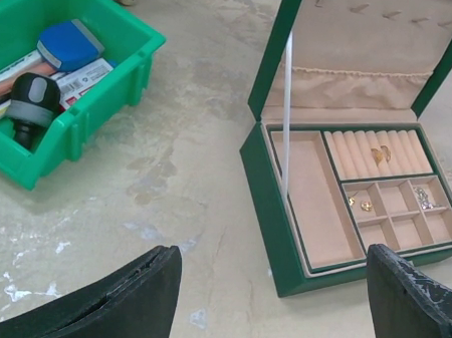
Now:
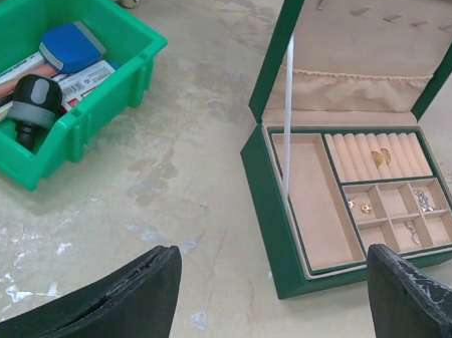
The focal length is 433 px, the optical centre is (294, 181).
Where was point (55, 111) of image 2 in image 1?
[53, 110]
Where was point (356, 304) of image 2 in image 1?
[355, 302]
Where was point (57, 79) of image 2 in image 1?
[55, 78]
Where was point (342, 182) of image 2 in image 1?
[341, 179]
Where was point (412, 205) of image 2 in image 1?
[412, 202]
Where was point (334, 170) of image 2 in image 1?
[334, 167]
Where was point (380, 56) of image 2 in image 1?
[379, 53]
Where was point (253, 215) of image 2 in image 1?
[253, 213]
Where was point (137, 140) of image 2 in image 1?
[136, 139]
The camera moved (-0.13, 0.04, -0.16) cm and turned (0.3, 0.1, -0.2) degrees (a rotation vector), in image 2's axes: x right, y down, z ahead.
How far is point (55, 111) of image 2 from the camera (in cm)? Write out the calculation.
Match in image 1: (53, 110)
Lens distortion: small
Without the rotation = (53, 110) rotated by (-0.3, -0.1, 0.2) degrees = (52, 111)
Disparity in x = 52 - 55 = -3 px, too small to triangulate
Depth ≈ 38.9 cm
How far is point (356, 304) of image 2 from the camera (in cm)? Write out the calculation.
Match in image 1: (355, 302)
Lens distortion: small
Without the rotation = (355, 302) rotated by (-0.3, -0.1, 0.2) degrees = (354, 305)
Disparity in x = 354 - 356 = -2 px, too small to triangulate
Depth ≈ 46.3 cm
